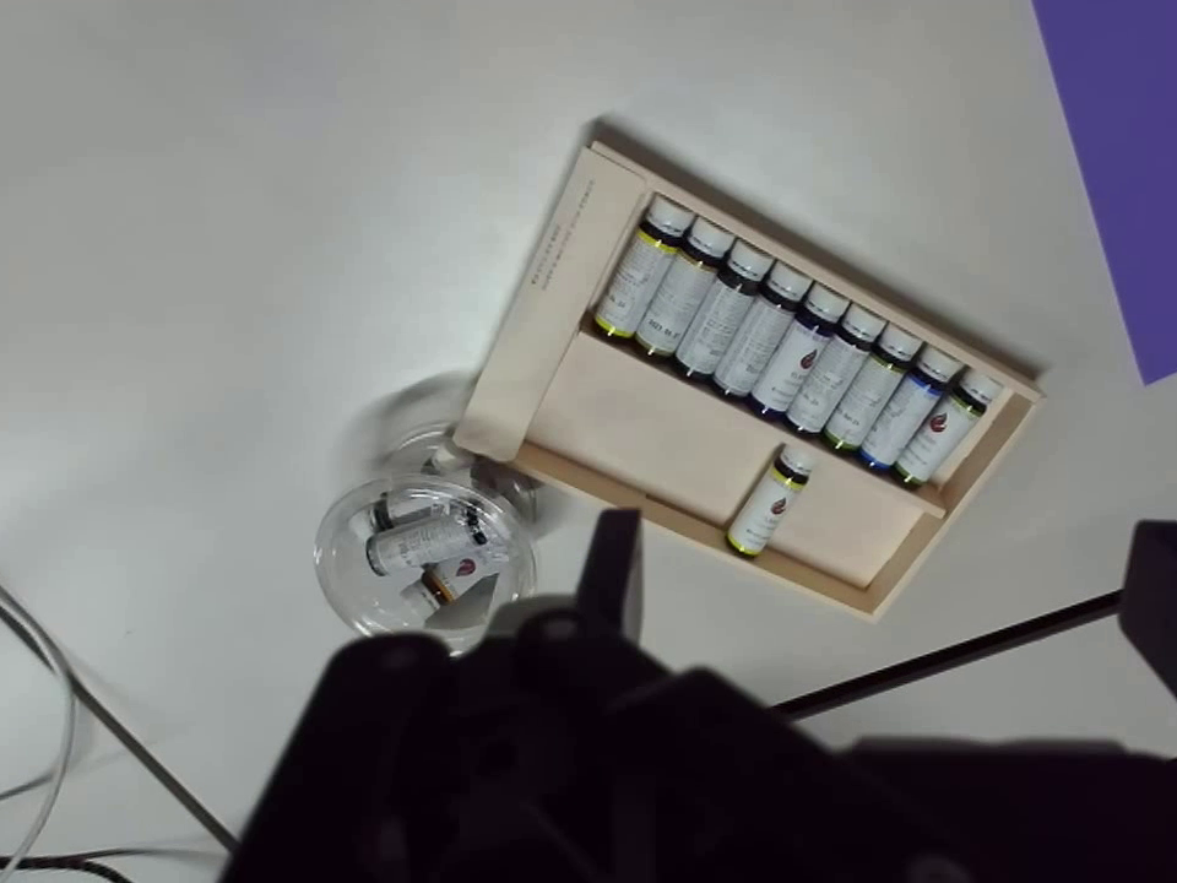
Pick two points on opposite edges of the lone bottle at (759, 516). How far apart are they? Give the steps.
Actual span ≈ 7.6 cm
Edge pixels: (735, 553), (802, 453)
Span in pixels = sqrt((802 - 735)^2 + (553 - 453)^2) = 120 px
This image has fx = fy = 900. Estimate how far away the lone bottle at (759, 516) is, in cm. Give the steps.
Depth = focal length * actual span / span in pixels = 900 * 7.6 / 120 = 57.0 cm
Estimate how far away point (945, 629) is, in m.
0.612
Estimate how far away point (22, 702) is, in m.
0.609
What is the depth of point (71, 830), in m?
0.667
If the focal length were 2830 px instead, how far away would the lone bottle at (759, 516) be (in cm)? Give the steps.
Depth = focal length * actual span / span in pixels = 2830 * 7.6 / 120 = 179.2 cm
